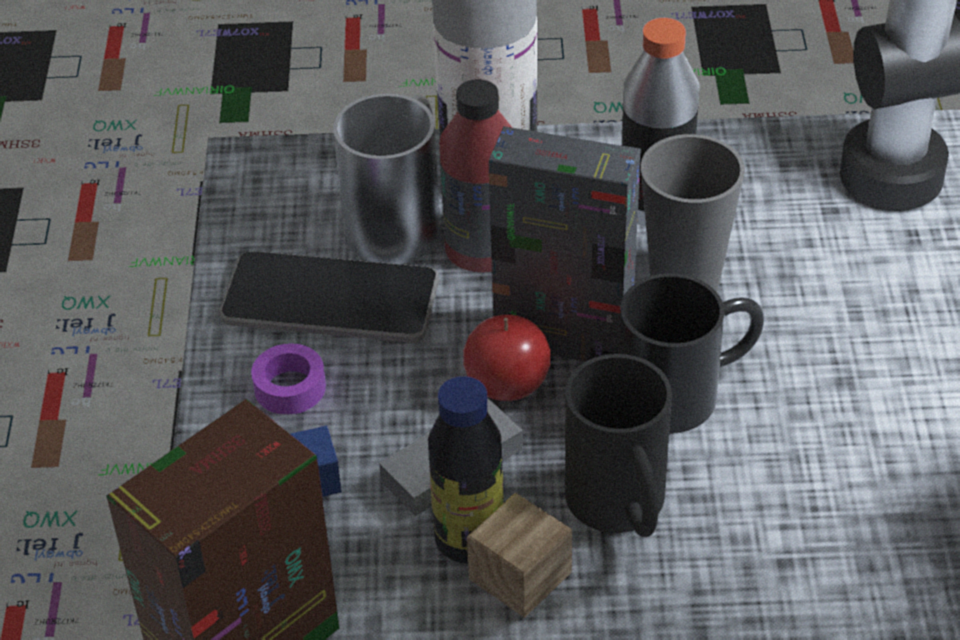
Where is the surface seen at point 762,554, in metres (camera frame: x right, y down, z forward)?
(0.183, 0.152, 1.252)

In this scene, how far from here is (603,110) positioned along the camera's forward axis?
9.894 feet

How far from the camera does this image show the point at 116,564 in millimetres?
2420

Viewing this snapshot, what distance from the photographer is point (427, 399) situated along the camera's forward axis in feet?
4.442

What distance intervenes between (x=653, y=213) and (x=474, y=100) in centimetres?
14.8

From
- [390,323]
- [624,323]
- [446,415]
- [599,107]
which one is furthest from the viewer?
[599,107]

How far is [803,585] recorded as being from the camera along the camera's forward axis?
1234mm

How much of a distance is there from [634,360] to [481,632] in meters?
0.198

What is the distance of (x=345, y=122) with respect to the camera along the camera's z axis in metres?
1.419

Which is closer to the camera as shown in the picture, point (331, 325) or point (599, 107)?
point (331, 325)

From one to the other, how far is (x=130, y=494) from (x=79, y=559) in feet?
4.576

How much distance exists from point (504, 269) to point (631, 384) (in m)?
0.135

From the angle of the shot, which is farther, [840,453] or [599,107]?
[599,107]

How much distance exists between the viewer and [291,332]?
140.3 centimetres

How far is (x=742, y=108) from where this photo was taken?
3.010 meters

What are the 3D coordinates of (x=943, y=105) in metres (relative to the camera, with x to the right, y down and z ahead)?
(0.720, -0.333, 3.003)

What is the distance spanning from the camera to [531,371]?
1.318m

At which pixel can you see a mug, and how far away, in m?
(684, 321), 1.338 m
